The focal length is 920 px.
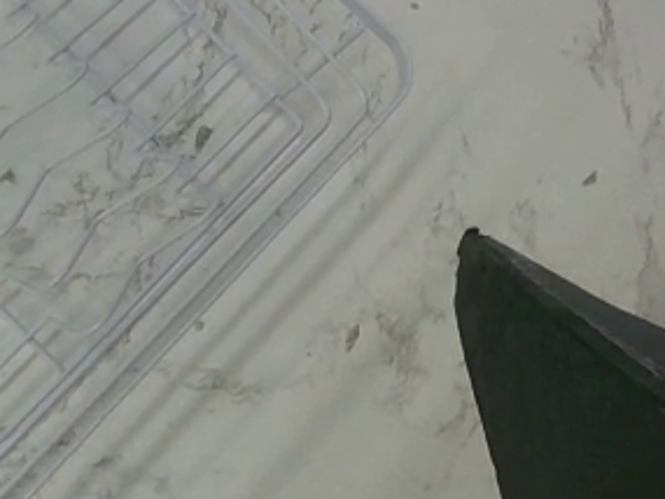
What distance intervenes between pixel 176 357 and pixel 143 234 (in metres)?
0.063

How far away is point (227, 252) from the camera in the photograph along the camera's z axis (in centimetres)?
46.7

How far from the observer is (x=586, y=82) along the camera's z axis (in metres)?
0.557

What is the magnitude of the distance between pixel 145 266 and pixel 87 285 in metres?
0.030

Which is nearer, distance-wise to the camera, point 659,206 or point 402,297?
point 402,297

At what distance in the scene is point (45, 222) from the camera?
1.430ft

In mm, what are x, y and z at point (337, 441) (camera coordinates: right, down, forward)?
(1, 95, 475)

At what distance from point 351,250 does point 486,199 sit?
0.284ft

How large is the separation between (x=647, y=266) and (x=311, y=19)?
0.783 feet

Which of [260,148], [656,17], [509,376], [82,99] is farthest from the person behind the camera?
[656,17]

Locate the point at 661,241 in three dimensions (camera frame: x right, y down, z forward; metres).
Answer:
(0.188, -0.007, 0.559)

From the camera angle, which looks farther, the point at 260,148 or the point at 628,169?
the point at 628,169

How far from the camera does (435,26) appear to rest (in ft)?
1.725

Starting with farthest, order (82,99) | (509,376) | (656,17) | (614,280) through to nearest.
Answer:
1. (656,17)
2. (614,280)
3. (82,99)
4. (509,376)

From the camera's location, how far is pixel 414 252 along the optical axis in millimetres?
503

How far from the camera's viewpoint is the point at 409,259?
50.1cm

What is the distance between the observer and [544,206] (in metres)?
0.535

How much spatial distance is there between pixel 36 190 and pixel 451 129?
0.231 metres

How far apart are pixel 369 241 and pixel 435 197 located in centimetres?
4.7

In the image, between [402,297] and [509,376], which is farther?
[402,297]

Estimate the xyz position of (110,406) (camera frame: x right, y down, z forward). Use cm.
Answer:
(-10.6, 7.4, 43.5)

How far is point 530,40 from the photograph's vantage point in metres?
0.547

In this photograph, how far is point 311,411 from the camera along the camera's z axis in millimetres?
472
